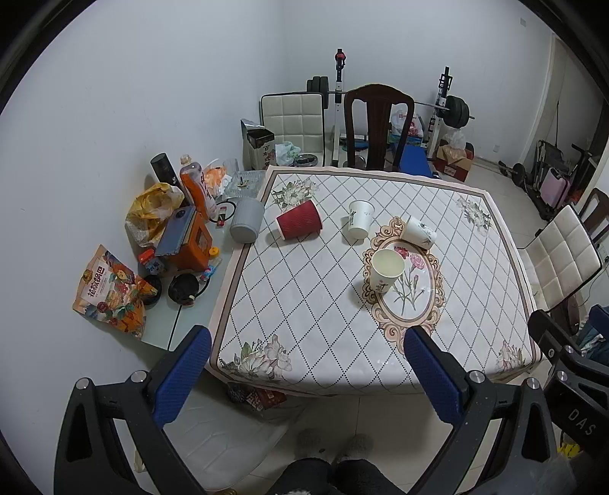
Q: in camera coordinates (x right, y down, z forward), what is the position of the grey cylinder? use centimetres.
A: -15.3, -10.6, 59.8
